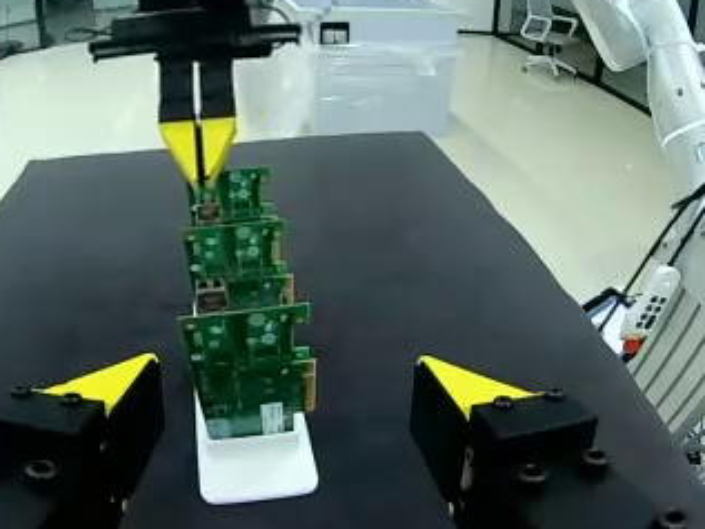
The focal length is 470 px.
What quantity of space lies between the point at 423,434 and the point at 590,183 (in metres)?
2.681

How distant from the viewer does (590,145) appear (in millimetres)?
2827

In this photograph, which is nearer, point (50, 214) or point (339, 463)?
point (339, 463)

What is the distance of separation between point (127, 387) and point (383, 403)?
295 mm

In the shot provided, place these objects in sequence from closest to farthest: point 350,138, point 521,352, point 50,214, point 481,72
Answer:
point 521,352 → point 50,214 → point 350,138 → point 481,72

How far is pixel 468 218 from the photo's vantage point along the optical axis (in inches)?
23.03

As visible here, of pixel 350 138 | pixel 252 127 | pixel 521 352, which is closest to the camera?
pixel 521 352

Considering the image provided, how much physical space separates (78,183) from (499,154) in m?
2.420

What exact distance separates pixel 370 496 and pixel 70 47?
19.348ft

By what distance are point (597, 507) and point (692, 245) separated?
0.691m

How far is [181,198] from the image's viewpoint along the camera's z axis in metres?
0.580

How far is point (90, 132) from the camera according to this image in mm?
2511

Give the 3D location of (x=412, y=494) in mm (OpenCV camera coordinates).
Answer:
(45, 162, 298)

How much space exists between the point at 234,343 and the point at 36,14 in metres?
5.766

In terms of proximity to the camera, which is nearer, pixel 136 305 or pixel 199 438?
pixel 199 438

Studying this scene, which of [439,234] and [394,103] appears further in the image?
[394,103]

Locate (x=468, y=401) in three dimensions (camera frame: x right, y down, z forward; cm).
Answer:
(2.3, 2.7, 8.8)

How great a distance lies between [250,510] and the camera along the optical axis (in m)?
0.279

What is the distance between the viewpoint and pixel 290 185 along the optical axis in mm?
628

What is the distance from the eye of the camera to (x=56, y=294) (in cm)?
41.4

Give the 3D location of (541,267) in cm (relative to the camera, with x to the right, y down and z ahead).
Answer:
(21.8, 1.0, 51.1)

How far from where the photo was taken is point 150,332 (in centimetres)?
39.7

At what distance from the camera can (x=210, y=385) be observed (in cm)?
24.9
